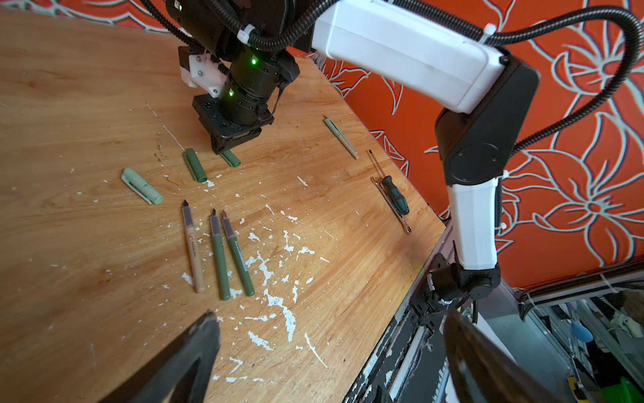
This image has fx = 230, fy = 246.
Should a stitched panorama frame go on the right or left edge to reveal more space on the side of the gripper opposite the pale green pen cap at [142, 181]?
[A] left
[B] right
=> [B] right
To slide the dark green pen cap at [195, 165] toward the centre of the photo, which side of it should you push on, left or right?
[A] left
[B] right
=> [A] left
